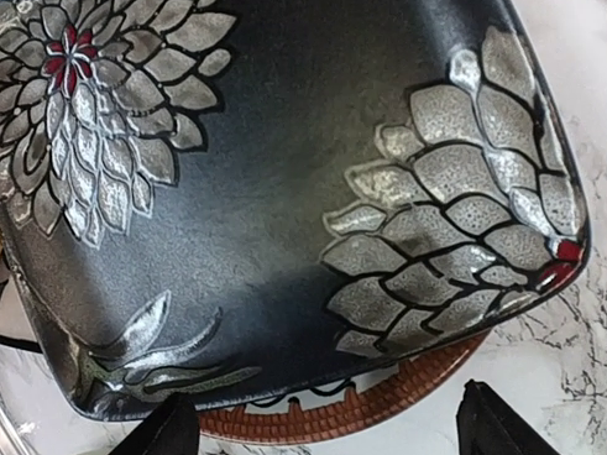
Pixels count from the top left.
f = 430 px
Q1. Tell me how far into the scene the spot at pixel x=605, y=287 sits, measured from the camera. Give it in centimeters. No need to be exact. Answer in a sentence.
A1. The spot at pixel x=605, y=287 sits about 14cm away.

Q2. Tell me how far into the scene the spot at pixel x=15, y=224 sits, measured from the camera. Give it in centimeters. No need to be exact. Tell me briefly.
A2. Roughly 14cm.

Q3. Tell me how far into the scene the spot at pixel x=245, y=446 sits, measured from the camera. Give it in centimeters. No need to be exact. Answer in a sentence.
A3. The camera is 18cm from the spot at pixel x=245, y=446.

Q4. Estimate how far from the lens the spot at pixel x=11, y=40 is. Give it in centimeters. No need to be exact. Answer in a sentence.
A4. That's 14cm.

Q5. So which is further, the spot at pixel x=462, y=155 or the spot at pixel x=137, y=216? Answer in a sentence.
A5. The farther one is the spot at pixel x=137, y=216.

Q6. Estimate depth: the spot at pixel x=129, y=40. Give it in centimeters. No need to be exact. Answer in a sentence.
A6. It's roughly 13cm from the lens.

Q7. Now find how far the spot at pixel x=129, y=40 is from the spot at pixel x=462, y=155. Give it in centimeters. No need to be exact. Answer in a sentence.
A7. The distance is about 12cm.

